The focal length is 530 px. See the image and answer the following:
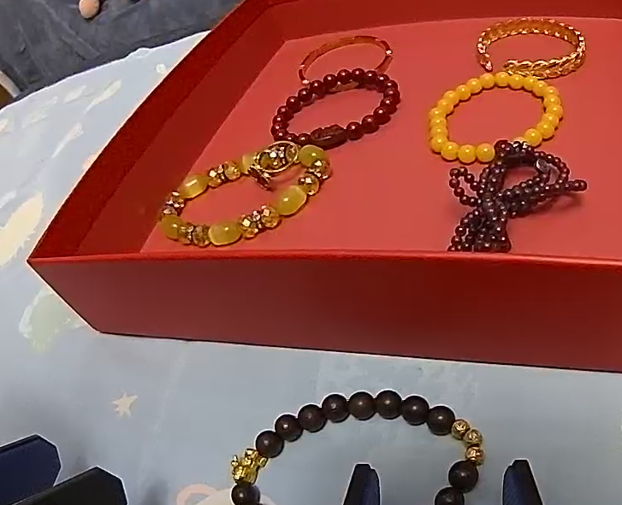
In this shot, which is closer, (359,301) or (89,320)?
(359,301)

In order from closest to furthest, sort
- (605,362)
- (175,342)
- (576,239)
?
(605,362) < (576,239) < (175,342)

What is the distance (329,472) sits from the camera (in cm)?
14.2

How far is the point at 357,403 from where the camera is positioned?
0.149 metres

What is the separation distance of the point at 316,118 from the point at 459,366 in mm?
163

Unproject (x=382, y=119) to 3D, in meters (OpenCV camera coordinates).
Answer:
(0.031, -0.063, 0.243)

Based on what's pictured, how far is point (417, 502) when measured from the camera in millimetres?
127

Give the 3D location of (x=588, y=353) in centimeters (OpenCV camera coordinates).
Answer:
(7.3, 2.5, 12.4)

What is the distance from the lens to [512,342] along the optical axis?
131 millimetres

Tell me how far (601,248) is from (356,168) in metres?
0.109

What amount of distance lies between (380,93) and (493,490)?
20.4 cm

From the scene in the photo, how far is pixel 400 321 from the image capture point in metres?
0.140

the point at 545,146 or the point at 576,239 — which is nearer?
the point at 576,239

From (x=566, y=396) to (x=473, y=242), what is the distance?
6.2cm

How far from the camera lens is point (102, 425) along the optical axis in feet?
0.611

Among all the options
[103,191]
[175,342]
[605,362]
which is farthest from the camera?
[103,191]

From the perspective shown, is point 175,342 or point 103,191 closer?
point 175,342

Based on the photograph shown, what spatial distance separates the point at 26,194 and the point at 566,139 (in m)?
0.359

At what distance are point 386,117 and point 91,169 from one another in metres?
0.135

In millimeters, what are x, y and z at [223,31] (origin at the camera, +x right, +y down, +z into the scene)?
(-56, -130, 291)

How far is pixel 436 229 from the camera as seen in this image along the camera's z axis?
0.618 ft

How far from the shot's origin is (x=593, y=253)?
0.514ft

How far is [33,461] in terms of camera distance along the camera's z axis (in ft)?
0.489
